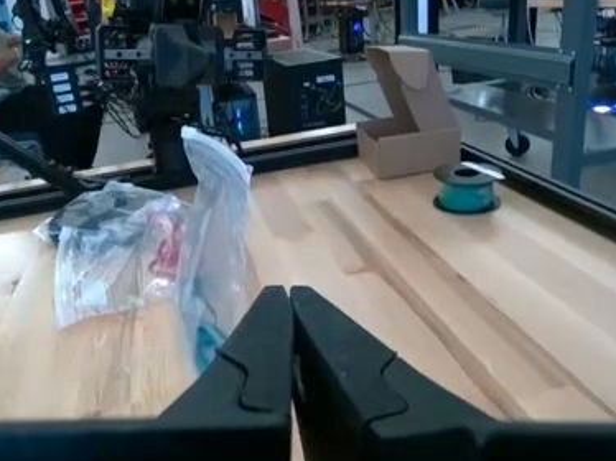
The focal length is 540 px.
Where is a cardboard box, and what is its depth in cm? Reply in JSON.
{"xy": [410, 140], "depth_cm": 65.2}
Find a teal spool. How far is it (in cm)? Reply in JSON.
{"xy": [466, 198], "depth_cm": 54.3}
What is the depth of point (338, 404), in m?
0.073
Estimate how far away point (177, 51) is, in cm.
52.9
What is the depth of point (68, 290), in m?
0.498
